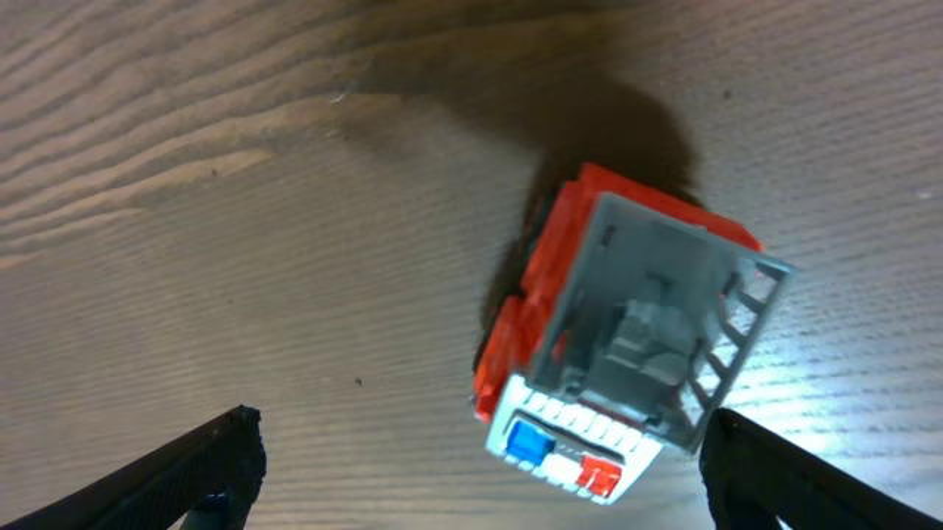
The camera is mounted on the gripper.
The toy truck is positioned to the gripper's right.
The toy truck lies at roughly 108mm from the camera.
